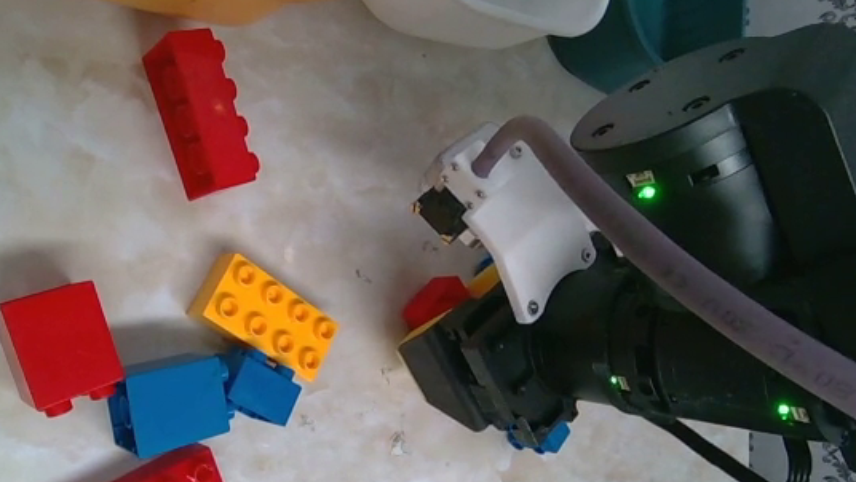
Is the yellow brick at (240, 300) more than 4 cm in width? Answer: No.
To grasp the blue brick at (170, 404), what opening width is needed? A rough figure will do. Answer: Roughly 5 cm.
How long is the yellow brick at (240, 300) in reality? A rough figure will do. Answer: Roughly 7 cm.
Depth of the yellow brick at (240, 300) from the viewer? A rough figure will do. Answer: Roughly 27 cm.
